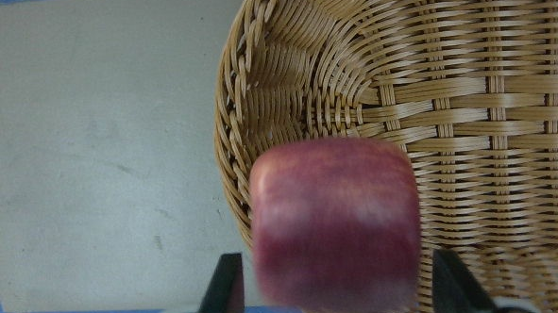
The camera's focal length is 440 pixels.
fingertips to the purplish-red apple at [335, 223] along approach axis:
17 millimetres
